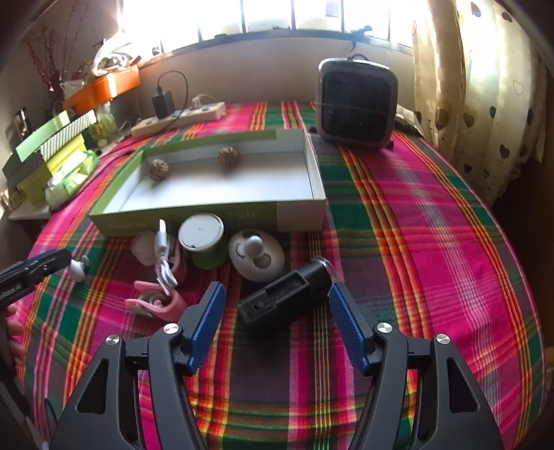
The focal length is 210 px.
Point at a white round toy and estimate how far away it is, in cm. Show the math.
Pixel: (256, 255)
Opposite edges: (230, 255), (284, 255)
Apparent size = 284 − 230 = 54 px
Real size ≈ 3.8 cm
Depth = focal length × real size / apparent size = 210 × 3.8 / 54 = 14.8 cm
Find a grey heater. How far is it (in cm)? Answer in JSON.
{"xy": [356, 92], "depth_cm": 22.2}
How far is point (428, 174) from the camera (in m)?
0.243
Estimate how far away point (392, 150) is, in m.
0.287
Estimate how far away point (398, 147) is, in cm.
29.5
